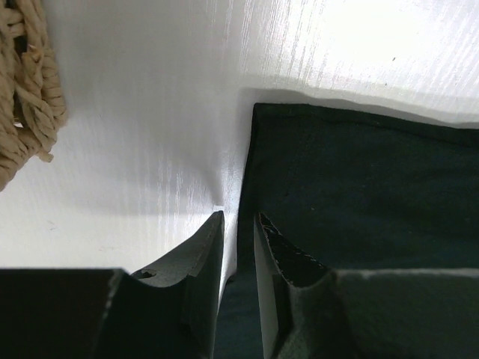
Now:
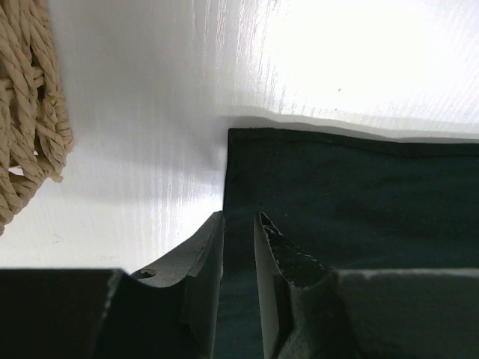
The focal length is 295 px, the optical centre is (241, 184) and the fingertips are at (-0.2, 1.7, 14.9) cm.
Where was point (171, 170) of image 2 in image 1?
[183, 153]
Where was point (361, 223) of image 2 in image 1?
[397, 220]
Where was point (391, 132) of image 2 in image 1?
[448, 115]
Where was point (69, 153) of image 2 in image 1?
[62, 128]
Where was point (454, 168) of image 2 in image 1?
out of view
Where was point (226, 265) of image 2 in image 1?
[241, 262]
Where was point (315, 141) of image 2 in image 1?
[359, 122]
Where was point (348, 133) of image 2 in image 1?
[397, 114]
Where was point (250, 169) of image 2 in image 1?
[277, 154]
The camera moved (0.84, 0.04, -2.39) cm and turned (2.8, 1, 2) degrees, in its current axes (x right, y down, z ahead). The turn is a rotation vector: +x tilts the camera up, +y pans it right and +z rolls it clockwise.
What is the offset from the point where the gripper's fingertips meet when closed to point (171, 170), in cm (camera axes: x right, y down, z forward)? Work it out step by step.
Same point in image 1: (183, 153)
Lens distortion: small
Corrected for the turn = (183, 153) rotated by (-2.8, -1, -2) degrees = (177, 170)
Disparity in x = 177 - 171 = 6 px, too small to triangulate
Depth: about 15.7 cm
Right of the camera = (x - centre x) * depth / focal length = (171 - 241) * 15.7 / 295 = -3.7 cm
Down from the camera = (y - centre y) * depth / focal length = (170 - 184) * 15.7 / 295 = -0.7 cm
From the fingertips = (right, down, depth) - fingertips = (-3.7, -0.7, 15.7) - (-0.2, 1.7, 14.9) = (-3.5, -2.4, 0.8) cm
Would the fingertips close on that exact spot? no
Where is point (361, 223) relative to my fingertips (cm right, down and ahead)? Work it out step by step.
Same point in image 1: (397, 220)
Lens distortion: small
Corrected for the turn = (397, 220) rotated by (-2.8, -1, -2) degrees = (393, 229)
Disparity in x = 393 - 361 = 32 px
Pixels from centre = 393 - 241 = 152 px
Depth = (focal length * move right - pixels from centre * move ahead) / disparity = (295 * 0.84 - 152 * (-2.39)) / 32 = (247.8 - (-363.28)) / 32 = 611.08 / 32 = 19.1 cm
Right of the camera = (x - centre x) * depth / focal length = (361 - 241) * 19.1 / 295 = 7.8 cm
Down from the camera = (y - centre y) * depth / focal length = (223 - 184) * 19.1 / 295 = 2.5 cm
From the fingertips = (right, down, depth) - fingertips = (7.8, 2.5, 19.1) - (-0.2, 1.7, 14.9) = (8.0, 0.8, 4.2) cm
Would the fingertips close on that exact spot? no
